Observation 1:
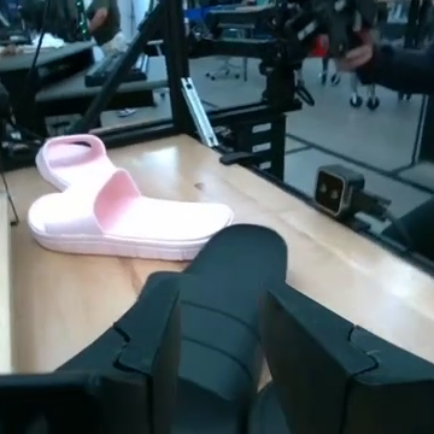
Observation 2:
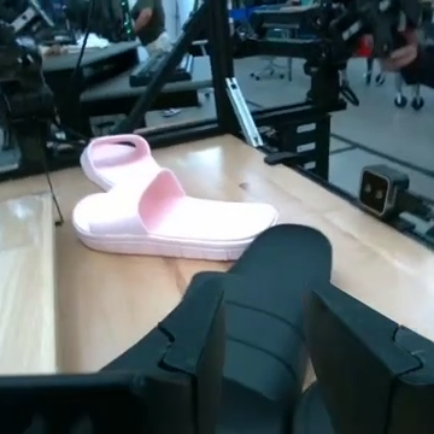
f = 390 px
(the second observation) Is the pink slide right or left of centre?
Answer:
left
